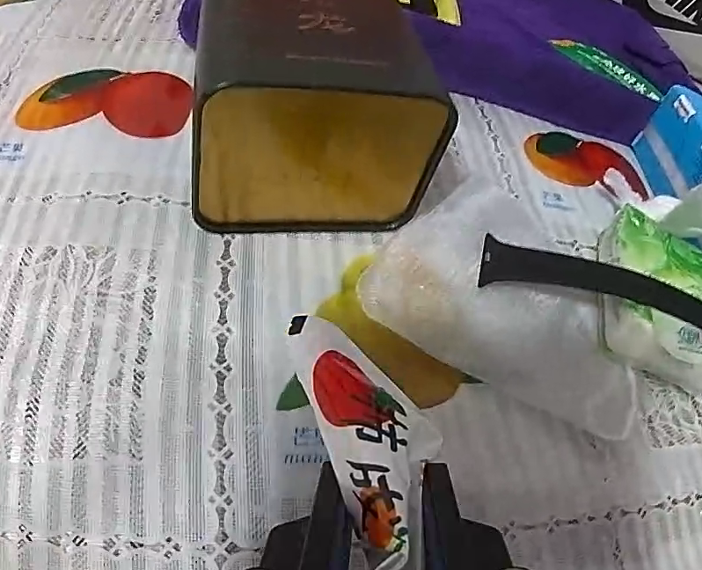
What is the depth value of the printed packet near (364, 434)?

4.1 in.

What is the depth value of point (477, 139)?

10.1 in.

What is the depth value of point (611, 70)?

13.4 in.

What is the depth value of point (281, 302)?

6.9 in.

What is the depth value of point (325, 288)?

7.2 in.

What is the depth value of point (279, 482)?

5.4 in.

